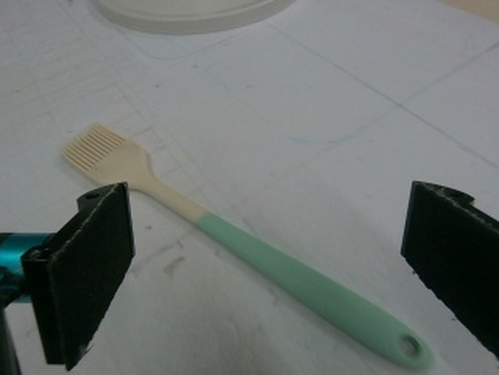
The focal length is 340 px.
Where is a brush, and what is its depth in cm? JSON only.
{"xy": [253, 258], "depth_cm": 14.9}
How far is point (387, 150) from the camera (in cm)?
18.4
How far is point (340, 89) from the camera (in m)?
0.22
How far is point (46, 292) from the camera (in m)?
0.06
